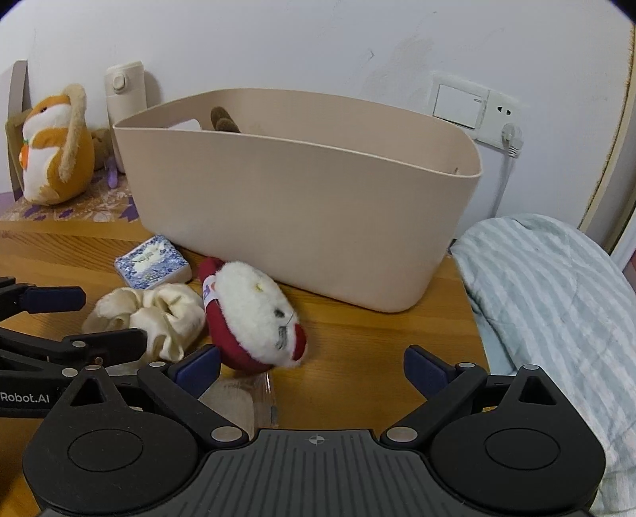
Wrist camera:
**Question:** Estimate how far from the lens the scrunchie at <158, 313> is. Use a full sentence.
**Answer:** Relative to the camera, the scrunchie at <158, 313> sits at a depth of 15.7 centimetres.

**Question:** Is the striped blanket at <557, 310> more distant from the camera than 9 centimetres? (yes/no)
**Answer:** yes

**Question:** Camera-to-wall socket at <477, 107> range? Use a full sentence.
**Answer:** In this image, the depth of the wall socket at <477, 107> is roughly 32.7 centimetres.

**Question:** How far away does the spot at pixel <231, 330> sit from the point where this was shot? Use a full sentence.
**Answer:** Measured from the camera, the spot at pixel <231, 330> is 15.0 centimetres away.

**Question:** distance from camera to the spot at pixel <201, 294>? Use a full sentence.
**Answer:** The camera sees the spot at pixel <201, 294> at a depth of 21.4 centimetres.

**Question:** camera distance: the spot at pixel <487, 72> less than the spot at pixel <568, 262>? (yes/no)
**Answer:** no

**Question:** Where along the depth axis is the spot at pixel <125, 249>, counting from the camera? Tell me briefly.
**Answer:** The depth of the spot at pixel <125, 249> is 24.9 centimetres.

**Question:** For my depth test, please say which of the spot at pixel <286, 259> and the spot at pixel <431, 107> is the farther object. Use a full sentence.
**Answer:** Of the two, the spot at pixel <286, 259> and the spot at pixel <431, 107>, the farther is the spot at pixel <431, 107>.

